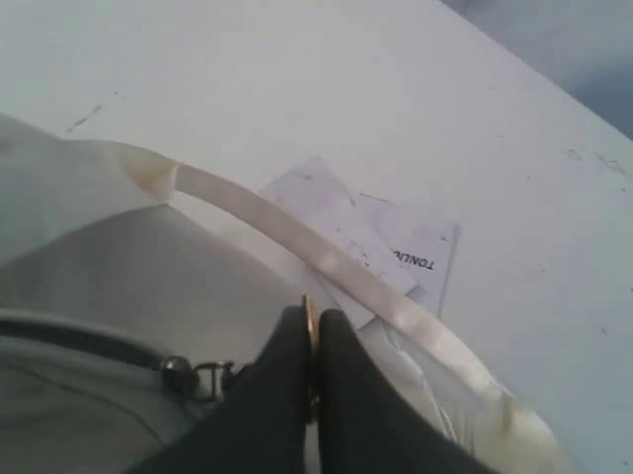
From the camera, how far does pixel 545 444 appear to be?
0.269 meters

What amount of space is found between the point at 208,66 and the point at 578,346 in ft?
1.017

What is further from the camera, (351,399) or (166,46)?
(166,46)

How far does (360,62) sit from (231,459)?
34.4cm

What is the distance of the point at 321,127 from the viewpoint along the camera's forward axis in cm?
34.6

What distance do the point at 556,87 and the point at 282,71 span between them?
204mm

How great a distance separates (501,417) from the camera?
0.895 ft

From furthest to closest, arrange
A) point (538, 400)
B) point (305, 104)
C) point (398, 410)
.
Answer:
1. point (305, 104)
2. point (538, 400)
3. point (398, 410)

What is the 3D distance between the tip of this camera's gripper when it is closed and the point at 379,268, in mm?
191

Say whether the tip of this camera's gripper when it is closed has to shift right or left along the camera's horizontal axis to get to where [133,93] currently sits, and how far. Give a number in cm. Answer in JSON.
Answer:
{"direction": "left", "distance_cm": 12.9}

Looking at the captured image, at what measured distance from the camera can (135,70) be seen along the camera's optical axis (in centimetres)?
35.7

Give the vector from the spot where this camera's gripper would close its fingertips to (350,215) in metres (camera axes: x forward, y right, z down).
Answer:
(0.200, 0.024, -0.031)

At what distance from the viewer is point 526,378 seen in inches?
11.31

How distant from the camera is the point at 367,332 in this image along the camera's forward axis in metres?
0.286

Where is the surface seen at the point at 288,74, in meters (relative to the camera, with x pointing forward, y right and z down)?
(0.363, -0.020, -0.104)

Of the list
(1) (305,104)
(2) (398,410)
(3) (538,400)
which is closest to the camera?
(2) (398,410)

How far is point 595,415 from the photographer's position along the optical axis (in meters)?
0.282

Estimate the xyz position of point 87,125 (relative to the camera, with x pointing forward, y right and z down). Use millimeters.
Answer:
(336, -156, -61)

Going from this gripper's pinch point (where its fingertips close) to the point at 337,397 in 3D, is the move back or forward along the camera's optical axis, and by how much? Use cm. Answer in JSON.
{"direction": "back", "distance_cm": 4.1}

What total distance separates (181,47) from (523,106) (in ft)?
0.840

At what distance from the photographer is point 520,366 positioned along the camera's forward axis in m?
0.289

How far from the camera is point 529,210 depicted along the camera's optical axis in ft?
1.071

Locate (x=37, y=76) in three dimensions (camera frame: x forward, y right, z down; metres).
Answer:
(0.350, -0.198, -0.098)

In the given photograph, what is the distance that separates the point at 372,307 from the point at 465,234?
0.267 feet

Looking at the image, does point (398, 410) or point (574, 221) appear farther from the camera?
point (574, 221)

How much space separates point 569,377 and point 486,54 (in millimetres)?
235

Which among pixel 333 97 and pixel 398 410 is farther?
pixel 333 97
